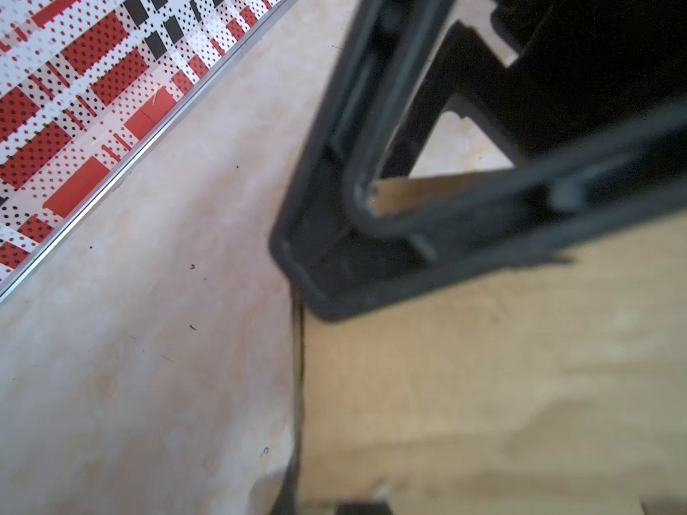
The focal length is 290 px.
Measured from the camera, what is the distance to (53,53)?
0.818 ft

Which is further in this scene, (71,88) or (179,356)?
(71,88)

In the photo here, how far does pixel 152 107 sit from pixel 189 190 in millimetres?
160

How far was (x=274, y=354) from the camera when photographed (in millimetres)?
196

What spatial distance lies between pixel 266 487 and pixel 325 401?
5.47 inches

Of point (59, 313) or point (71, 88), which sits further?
point (71, 88)

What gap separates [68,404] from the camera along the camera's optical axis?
0.637ft

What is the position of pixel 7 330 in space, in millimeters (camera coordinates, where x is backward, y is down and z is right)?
(-223, 56, -275)

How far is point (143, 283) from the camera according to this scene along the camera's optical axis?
0.229m

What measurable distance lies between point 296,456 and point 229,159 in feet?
0.877

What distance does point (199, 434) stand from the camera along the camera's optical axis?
17.9cm

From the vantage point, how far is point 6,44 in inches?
8.80

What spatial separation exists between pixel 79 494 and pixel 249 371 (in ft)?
0.394

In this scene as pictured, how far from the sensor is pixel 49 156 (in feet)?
0.903

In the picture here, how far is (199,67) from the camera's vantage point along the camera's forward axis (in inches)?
14.57

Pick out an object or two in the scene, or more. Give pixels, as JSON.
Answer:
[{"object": "cardboard", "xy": [491, 379]}]

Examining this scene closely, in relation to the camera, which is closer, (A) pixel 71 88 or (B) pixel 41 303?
(B) pixel 41 303

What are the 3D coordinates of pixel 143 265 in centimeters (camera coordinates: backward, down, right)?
(-23.7, 0.6, -17.0)
